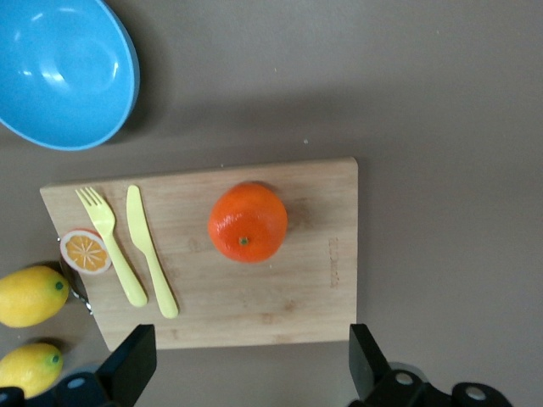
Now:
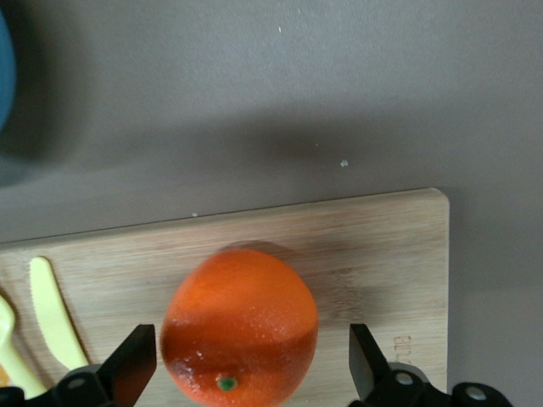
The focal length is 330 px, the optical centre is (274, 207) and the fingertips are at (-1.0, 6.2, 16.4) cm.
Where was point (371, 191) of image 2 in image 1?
[319, 156]
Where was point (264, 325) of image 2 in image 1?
[262, 217]
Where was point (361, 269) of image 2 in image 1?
[311, 198]
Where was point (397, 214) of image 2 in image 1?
[331, 170]
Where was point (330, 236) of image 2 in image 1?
[296, 179]
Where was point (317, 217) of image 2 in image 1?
[290, 169]
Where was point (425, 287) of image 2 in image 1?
[345, 210]
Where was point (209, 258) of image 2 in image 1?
[232, 187]
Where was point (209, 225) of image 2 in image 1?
[231, 170]
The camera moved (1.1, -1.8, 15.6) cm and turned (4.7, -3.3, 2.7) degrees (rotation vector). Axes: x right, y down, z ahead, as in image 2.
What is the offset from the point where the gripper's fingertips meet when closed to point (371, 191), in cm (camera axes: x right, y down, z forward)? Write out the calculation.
Match in image 1: (319, 156)
Lens distortion: small
Corrected for the turn = (319, 156) rotated by (-4.7, 3.3, -2.7) degrees = (336, 181)
Parallax in x = 336 − 371 = -35 px
Pixels from centre = 336 − 274 = 62 px
Depth = (focal length × move right − pixels from centre × move ahead) ÷ parallax = (330 × 1.1 − 62 × 15.6) ÷ (-35) = (363 − 967.2) ÷ (-35) = -604.2 ÷ (-35) = 17.3 cm
Right of the camera = (x − centre x) × depth ÷ focal length = (371 − 274) × 17.3 ÷ 330 = 5.1 cm
Down from the camera = (y − centre y) × depth ÷ focal length = (191 − 207) × 17.3 ÷ 330 = -0.8 cm
From the fingertips = (right, down, depth) − fingertips = (5.1, -0.8, 17.3) − (-1.0, 6.2, 16.4) = (6.1, -7.0, 0.9) cm
Between the fingers? no
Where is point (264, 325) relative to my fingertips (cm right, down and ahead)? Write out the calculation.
Match in image 1: (262, 217)
Lens distortion: small
Corrected for the turn = (262, 217) rotated by (-4.7, 3.3, -2.7) degrees = (282, 244)
Parallax in y = 244 − 325 = -81 px
Pixels from centre = 244 − 207 = 37 px
Depth = (focal length × move down − pixels from centre × move ahead) ÷ parallax = (330 × (-1.8) − 37 × 15.6) ÷ (-81) = (-594 − 577.2) ÷ (-81) = -1171.2 ÷ (-81) = 14.5 cm
Right of the camera = (x − centre x) × depth ÷ focal length = (264 − 274) × 14.5 ÷ 330 = -0.4 cm
Down from the camera = (y − centre y) × depth ÷ focal length = (325 − 207) × 14.5 ÷ 330 = 5.2 cm
From the fingertips = (right, down, depth) − fingertips = (-0.4, 5.2, 14.5) − (-1.0, 6.2, 16.4) = (0.6, -1.0, -1.9) cm
Between the fingers? maybe
